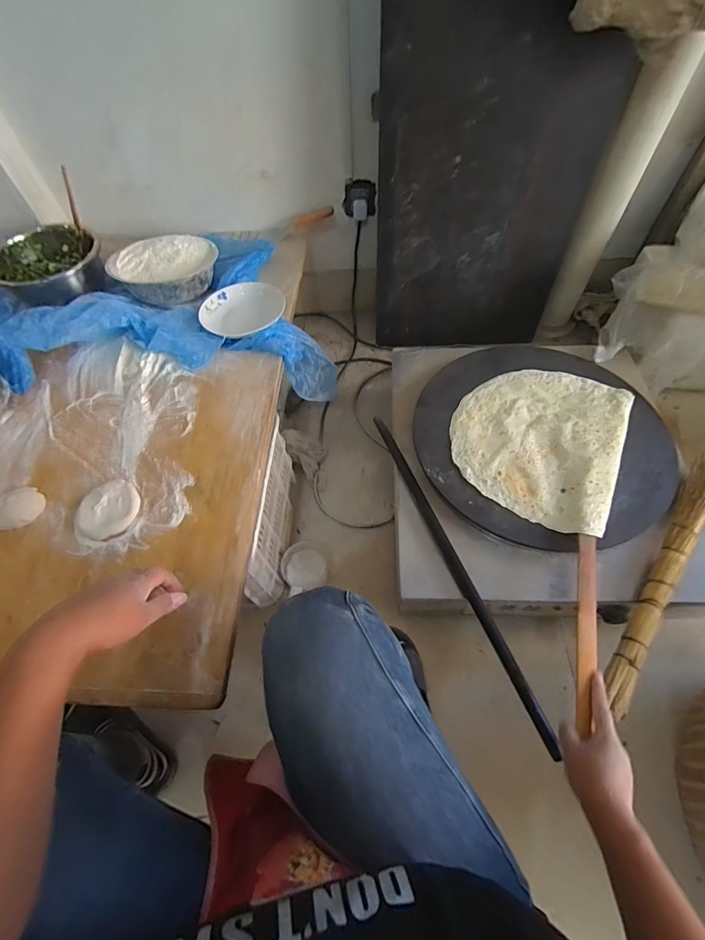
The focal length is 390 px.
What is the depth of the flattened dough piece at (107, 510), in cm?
64.8
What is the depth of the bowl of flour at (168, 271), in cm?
93.4
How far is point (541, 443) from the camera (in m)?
0.78
